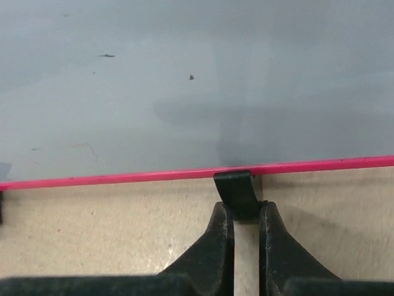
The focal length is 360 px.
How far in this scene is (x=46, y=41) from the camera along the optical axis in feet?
0.29

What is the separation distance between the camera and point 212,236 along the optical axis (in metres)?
0.10

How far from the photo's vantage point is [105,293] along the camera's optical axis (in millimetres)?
34

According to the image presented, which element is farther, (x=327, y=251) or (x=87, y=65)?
(x=327, y=251)

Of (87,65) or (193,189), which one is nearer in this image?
(87,65)

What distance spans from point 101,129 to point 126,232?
2.95 inches

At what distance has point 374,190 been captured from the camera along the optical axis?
132mm

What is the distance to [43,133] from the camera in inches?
5.08

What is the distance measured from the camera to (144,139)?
4.87 inches

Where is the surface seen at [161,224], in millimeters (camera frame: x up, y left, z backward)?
(-36, 16, -171)

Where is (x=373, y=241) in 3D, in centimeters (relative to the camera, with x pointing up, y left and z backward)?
(-3.6, -6.9, -13.1)

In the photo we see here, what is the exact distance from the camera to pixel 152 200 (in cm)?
17.4

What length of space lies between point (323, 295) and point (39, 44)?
8.3cm

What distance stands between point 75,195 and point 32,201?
2.8 cm

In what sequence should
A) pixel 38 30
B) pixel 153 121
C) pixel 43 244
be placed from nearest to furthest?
pixel 38 30 < pixel 153 121 < pixel 43 244

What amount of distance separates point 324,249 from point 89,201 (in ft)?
0.39

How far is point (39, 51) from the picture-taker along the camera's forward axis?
9.1cm
